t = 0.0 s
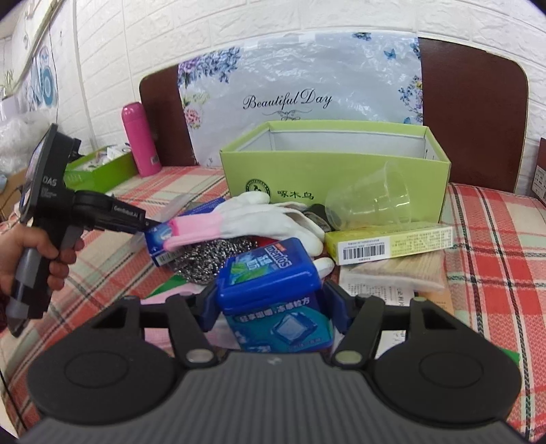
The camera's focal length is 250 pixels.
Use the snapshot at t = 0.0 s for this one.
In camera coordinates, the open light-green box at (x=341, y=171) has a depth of 274 mm.
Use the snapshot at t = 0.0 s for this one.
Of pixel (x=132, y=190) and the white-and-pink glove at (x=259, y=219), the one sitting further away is pixel (x=132, y=190).
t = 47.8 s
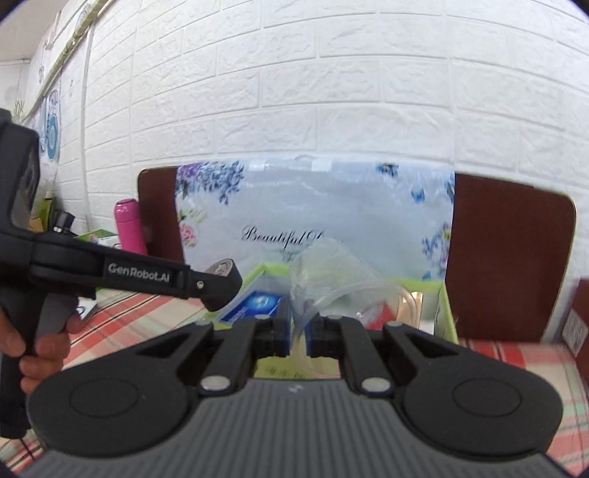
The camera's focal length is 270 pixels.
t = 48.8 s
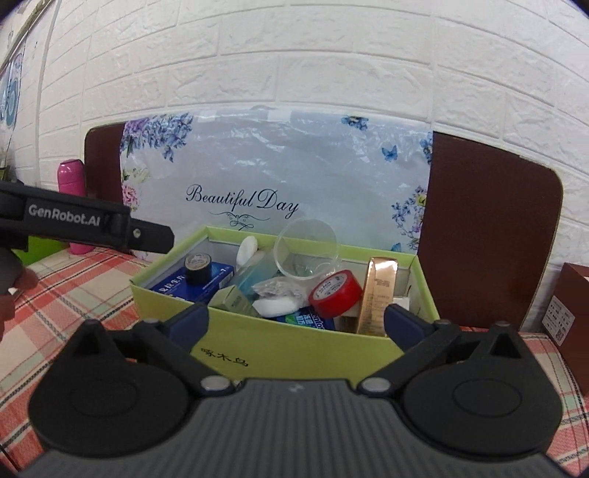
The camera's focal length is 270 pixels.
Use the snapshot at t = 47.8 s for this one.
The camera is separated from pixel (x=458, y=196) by 310 mm.
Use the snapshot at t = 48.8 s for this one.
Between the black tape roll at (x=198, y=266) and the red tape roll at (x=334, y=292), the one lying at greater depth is the black tape roll.
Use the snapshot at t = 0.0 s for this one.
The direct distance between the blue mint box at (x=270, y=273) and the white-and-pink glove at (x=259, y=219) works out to 117 mm.
